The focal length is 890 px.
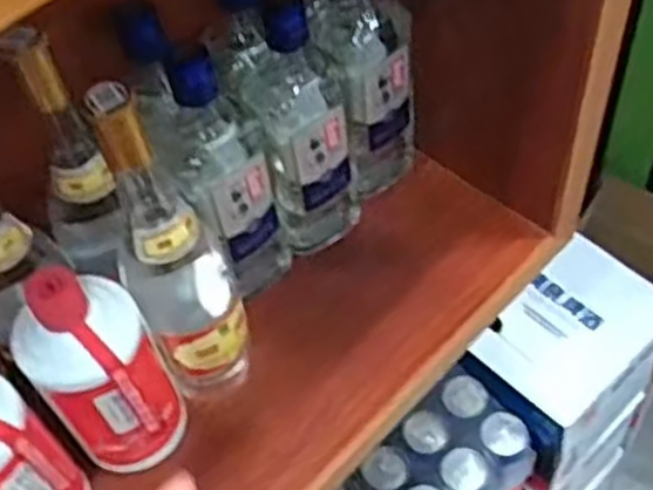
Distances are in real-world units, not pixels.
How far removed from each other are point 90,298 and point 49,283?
0.038 meters

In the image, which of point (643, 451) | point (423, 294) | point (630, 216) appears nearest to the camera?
point (423, 294)

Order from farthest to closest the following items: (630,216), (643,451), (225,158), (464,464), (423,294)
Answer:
1. (643,451)
2. (630,216)
3. (464,464)
4. (423,294)
5. (225,158)

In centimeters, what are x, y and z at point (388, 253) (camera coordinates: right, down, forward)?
(5.4, 0.8, 76.6)

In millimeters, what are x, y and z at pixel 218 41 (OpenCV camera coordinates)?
(-80, -152, 673)

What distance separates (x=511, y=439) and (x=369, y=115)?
51.4 cm

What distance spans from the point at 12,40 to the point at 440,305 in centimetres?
37.4

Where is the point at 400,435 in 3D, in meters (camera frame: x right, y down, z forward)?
(0.086, 0.222, 1.030)

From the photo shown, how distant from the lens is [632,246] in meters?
1.489

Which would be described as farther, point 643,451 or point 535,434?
point 643,451

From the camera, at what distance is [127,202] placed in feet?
1.786

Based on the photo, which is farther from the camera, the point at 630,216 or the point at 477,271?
the point at 630,216

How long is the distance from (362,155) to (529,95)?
143mm

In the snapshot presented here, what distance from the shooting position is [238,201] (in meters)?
0.629

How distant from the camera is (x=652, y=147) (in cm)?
139.2

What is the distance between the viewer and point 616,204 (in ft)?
4.782

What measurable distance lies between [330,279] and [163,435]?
21.3cm

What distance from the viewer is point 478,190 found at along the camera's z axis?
2.499 ft

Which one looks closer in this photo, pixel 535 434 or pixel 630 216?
pixel 535 434

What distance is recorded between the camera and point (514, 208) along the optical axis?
2.436 feet

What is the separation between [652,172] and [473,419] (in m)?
0.621

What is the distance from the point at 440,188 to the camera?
78.1cm

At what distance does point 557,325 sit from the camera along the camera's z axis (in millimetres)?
1088
